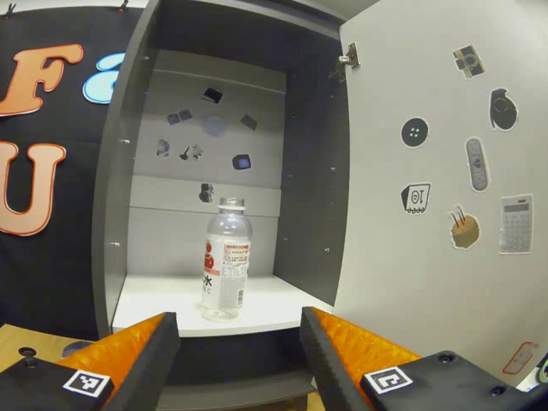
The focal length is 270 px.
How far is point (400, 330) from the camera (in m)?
0.270
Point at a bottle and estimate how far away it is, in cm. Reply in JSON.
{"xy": [227, 246], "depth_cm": 35.4}
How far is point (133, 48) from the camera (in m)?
0.282
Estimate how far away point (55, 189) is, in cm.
59.8
